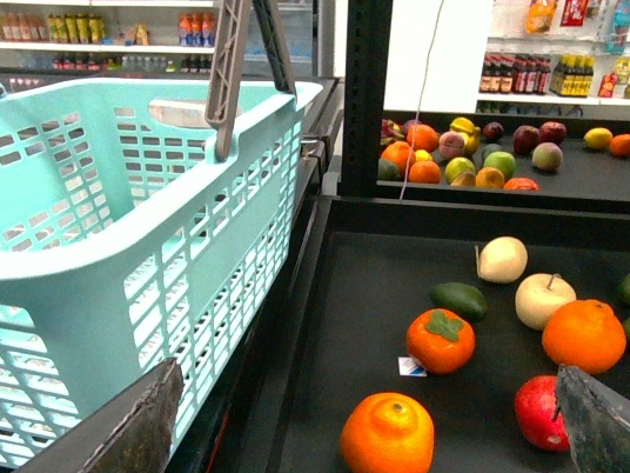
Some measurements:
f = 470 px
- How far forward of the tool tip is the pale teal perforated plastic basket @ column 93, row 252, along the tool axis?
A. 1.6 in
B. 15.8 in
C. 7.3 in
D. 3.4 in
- D
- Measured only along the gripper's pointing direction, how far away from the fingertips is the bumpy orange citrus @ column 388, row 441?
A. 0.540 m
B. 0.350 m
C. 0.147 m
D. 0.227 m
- D
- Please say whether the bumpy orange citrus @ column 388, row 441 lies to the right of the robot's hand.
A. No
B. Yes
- B
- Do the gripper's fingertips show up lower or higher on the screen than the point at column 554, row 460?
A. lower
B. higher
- B
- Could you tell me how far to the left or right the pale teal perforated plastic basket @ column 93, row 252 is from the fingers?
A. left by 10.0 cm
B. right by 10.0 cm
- A
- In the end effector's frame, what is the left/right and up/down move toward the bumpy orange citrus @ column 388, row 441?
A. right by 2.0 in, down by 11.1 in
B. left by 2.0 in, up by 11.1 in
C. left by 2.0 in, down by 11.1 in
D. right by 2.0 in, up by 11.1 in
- A
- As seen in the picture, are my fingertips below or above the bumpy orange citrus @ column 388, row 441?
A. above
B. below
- A
